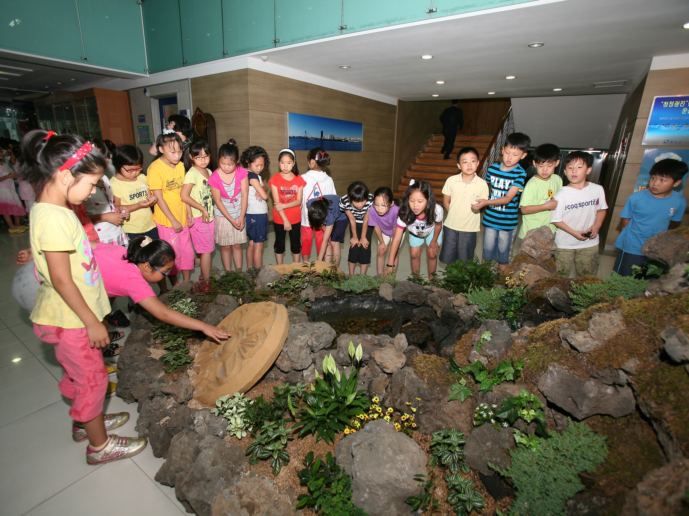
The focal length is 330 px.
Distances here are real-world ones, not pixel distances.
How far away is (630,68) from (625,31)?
214 centimetres

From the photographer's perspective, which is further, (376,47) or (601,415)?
(376,47)

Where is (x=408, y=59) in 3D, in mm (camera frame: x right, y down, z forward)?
(1059, -3302, 5602)

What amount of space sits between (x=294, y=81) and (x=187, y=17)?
2.18 metres

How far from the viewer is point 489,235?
3781 mm

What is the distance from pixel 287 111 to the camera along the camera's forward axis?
6451 millimetres

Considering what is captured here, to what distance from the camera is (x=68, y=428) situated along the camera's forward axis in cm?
217

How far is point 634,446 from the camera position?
59.5 inches

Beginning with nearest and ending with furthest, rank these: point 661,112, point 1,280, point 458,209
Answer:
1. point 458,209
2. point 1,280
3. point 661,112

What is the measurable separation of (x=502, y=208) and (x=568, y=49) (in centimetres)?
310

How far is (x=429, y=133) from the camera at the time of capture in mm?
12046

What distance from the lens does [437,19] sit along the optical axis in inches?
159

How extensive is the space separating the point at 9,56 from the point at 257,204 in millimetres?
5937

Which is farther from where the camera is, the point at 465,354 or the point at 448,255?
the point at 448,255

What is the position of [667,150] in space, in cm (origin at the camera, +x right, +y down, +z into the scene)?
(501, -168, 533)

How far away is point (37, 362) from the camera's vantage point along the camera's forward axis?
2764mm

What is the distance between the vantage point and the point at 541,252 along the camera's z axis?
313 centimetres

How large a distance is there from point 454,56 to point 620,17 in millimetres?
2091

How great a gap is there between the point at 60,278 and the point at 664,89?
25.4 ft

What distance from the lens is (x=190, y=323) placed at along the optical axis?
2019 millimetres

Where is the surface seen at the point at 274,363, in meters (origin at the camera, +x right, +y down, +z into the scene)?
(-0.50, 0.75, 2.37)

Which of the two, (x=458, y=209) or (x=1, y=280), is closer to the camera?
(x=458, y=209)

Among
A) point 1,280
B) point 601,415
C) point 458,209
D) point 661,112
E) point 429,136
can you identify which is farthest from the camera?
point 429,136
